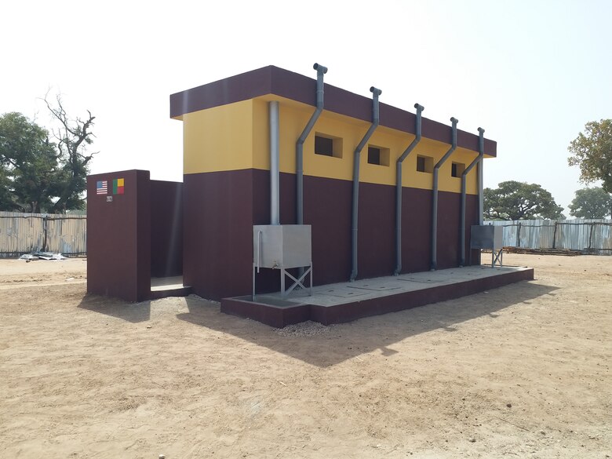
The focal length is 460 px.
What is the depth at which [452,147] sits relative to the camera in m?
13.8

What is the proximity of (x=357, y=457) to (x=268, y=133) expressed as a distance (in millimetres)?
6773

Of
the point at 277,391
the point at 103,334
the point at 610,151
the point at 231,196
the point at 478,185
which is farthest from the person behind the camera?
the point at 610,151

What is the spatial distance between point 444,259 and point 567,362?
8810 millimetres

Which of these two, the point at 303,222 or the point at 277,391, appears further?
the point at 303,222

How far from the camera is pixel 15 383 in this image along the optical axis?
4.92 meters

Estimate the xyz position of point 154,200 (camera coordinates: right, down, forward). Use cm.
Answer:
(-359, -69, 1097)

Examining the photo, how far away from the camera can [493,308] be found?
9.67 meters

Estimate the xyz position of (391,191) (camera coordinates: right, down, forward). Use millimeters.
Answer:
(2281, -1030, 12352)

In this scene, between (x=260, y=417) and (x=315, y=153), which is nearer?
(x=260, y=417)

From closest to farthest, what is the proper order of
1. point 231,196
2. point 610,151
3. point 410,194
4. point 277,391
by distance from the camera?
1. point 277,391
2. point 231,196
3. point 410,194
4. point 610,151

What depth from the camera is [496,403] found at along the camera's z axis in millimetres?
4492

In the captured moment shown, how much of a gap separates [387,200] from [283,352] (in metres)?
6.94

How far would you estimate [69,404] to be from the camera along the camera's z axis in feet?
14.4

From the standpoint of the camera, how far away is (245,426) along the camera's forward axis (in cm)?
397

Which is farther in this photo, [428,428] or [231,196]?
[231,196]

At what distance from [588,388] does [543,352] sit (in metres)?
1.41

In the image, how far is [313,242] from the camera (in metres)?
10.1

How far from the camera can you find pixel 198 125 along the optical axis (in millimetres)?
9945

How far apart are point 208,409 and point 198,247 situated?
604cm

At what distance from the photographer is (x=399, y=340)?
696 centimetres

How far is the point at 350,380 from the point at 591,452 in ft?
7.61

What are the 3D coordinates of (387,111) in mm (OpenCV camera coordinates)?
(2006, -2927, 11391)
